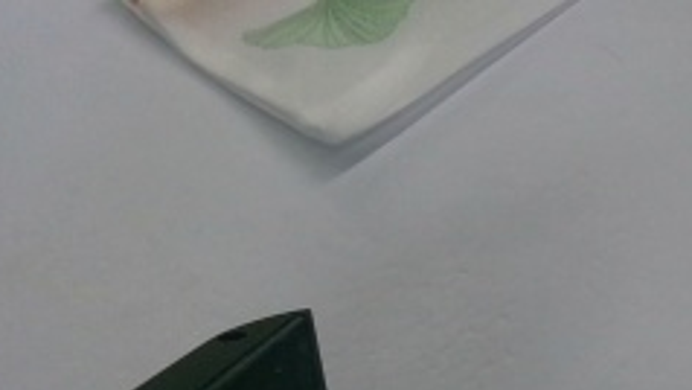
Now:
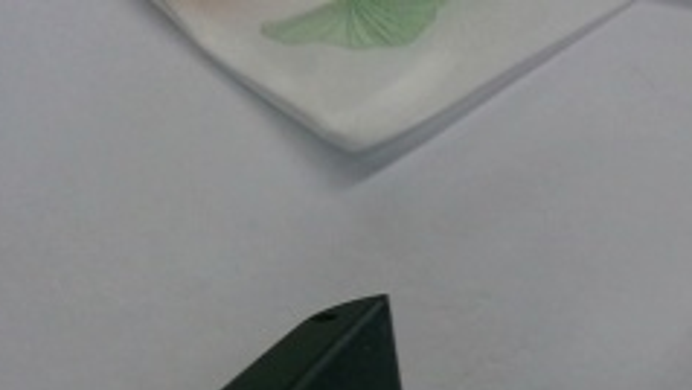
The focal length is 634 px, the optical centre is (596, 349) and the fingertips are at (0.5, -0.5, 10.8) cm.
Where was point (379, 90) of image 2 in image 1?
[355, 84]
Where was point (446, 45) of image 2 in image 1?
[419, 37]
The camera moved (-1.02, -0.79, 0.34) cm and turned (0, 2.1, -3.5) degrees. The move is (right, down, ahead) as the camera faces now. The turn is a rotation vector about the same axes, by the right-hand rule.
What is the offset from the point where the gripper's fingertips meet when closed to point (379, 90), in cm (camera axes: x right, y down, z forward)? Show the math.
Same point in image 1: (355, 84)
Lens distortion: small
Corrected for the turn = (355, 84) rotated by (0, -2.1, 3.5) degrees = (345, 65)
Parallax in x = 345 − 379 = -34 px
Pixels from centre = 345 − 596 = -251 px
Depth = (focal length × move right − pixels from centre × move ahead) ÷ parallax = (634 × (-1.02) − (-251) × 0.34) ÷ (-34) = (-646.68 − (-85.34)) ÷ (-34) = -561.34 ÷ (-34) = 16.5 cm
Right of the camera = (x − centre x) × depth ÷ focal length = (379 − 596) × 16.5 ÷ 634 = -5.6 cm
Down from the camera = (y − centre y) × depth ÷ focal length = (90 − 349) × 16.5 ÷ 634 = -6.7 cm
From the fingertips = (right, down, depth) − fingertips = (-5.6, -6.7, 16.5) − (0.5, -0.5, 10.8) = (-6.1, -6.2, 5.7) cm
Would closing now pinch that exact spot? no
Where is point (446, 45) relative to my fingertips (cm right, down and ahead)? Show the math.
Same point in image 1: (419, 37)
Lens distortion: small
Corrected for the turn = (419, 37) rotated by (0, -2.1, 3.5) degrees = (413, 23)
Parallax in x = 413 − 446 = -33 px
Pixels from centre = 413 − 596 = -183 px
Depth = (focal length × move right − pixels from centre × move ahead) ÷ parallax = (634 × (-1.02) − (-183) × 0.34) ÷ (-33) = (-646.68 − (-62.22)) ÷ (-33) = -584.46 ÷ (-33) = 17.7 cm
Right of the camera = (x − centre x) × depth ÷ focal length = (446 − 596) × 17.7 ÷ 634 = -4.2 cm
Down from the camera = (y − centre y) × depth ÷ focal length = (45 − 349) × 17.7 ÷ 634 = -8.5 cm
From the fingertips = (right, down, depth) − fingertips = (-4.2, -8.5, 17.7) − (0.5, -0.5, 10.8) = (-4.7, -8.0, 6.9) cm
Would closing now pinch that exact spot? no
